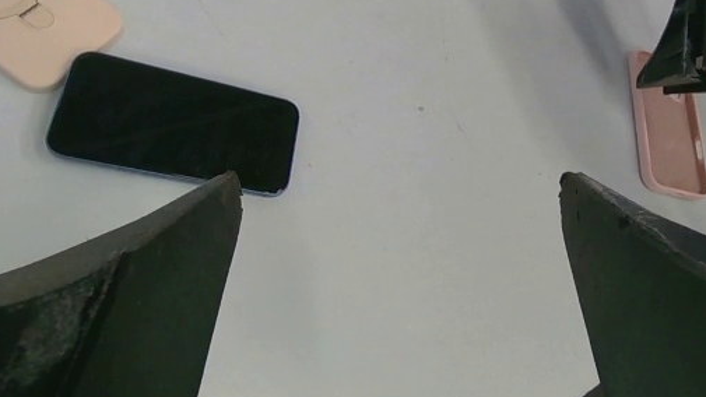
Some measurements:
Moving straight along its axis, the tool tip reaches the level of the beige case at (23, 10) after 19.4 cm.
